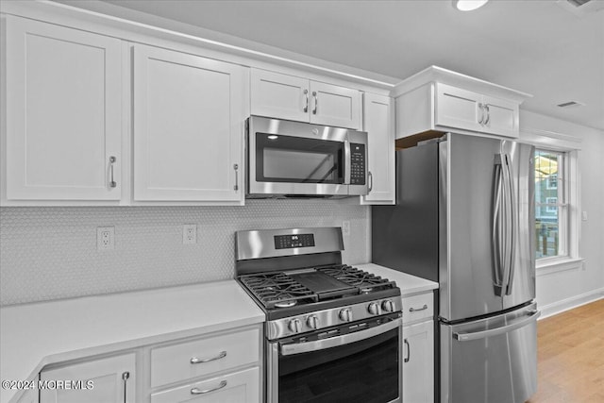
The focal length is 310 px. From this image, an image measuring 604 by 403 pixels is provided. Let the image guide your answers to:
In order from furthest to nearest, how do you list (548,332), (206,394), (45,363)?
(548,332)
(206,394)
(45,363)

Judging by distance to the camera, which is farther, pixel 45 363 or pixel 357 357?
pixel 357 357

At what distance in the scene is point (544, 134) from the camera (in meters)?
3.80

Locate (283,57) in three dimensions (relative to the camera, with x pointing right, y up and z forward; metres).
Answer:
(-0.14, 1.08, 2.35)

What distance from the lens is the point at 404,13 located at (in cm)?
182

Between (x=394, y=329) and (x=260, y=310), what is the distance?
81 centimetres

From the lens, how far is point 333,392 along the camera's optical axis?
160 centimetres

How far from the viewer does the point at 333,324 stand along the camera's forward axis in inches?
63.3

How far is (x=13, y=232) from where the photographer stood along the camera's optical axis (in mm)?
1580

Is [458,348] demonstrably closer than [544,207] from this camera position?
Yes

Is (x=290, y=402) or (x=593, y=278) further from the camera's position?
(x=593, y=278)

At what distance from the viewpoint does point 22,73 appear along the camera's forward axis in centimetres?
133

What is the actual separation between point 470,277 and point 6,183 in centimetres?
247

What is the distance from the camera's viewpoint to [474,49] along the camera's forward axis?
88.3 inches

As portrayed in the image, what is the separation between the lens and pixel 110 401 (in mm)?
1220

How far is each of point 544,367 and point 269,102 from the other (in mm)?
3220

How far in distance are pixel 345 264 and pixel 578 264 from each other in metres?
3.97

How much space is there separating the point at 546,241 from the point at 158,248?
4.84 m

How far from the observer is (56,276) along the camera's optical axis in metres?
1.66

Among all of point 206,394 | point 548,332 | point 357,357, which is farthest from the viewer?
point 548,332

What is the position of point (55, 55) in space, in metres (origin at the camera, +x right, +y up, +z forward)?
(-1.10, 0.65, 1.39)

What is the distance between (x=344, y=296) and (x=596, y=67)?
9.38ft

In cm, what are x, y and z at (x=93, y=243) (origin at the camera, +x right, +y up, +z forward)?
(-116, -23, 174)
